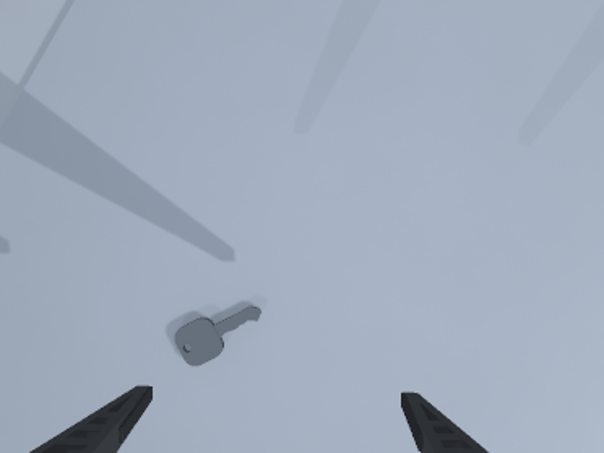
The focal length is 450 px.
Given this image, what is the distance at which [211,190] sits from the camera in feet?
0.652

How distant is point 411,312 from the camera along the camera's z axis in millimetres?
199

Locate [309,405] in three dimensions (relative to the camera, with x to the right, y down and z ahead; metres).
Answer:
(0.003, 0.080, 0.202)

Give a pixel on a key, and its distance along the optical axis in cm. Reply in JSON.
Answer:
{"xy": [210, 335], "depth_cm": 19.9}

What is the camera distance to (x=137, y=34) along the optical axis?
0.644ft

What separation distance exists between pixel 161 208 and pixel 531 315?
168 mm

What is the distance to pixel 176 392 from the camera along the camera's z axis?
0.670 ft

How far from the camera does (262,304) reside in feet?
0.659

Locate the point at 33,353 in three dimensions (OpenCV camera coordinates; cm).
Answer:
(-12.3, 5.8, 20.6)

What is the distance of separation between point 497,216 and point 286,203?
0.091 m

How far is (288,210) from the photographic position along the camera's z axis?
198mm

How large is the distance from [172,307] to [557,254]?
16.9 centimetres

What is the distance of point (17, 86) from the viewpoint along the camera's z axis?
0.202m

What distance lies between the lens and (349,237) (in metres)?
0.198

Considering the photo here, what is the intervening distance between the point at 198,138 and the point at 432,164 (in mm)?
102
